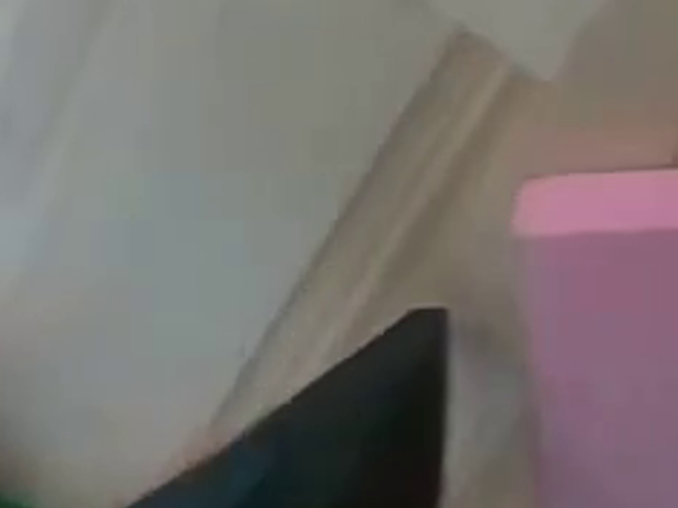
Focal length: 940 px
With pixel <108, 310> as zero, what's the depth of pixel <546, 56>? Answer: Around -3.3 centimetres.
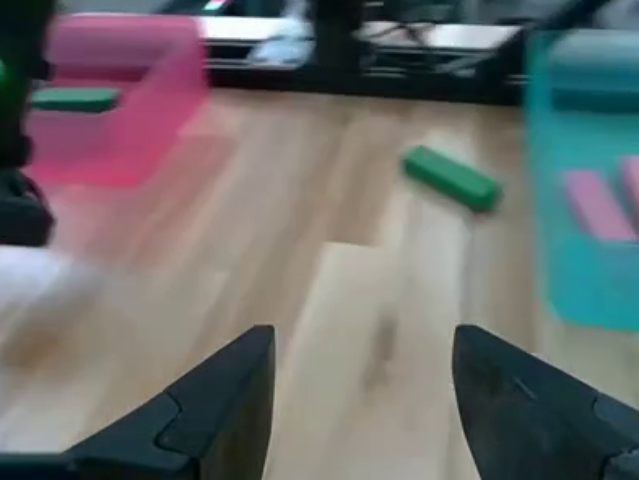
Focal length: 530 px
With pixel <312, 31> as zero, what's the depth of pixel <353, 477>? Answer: Around -25.9 centimetres.
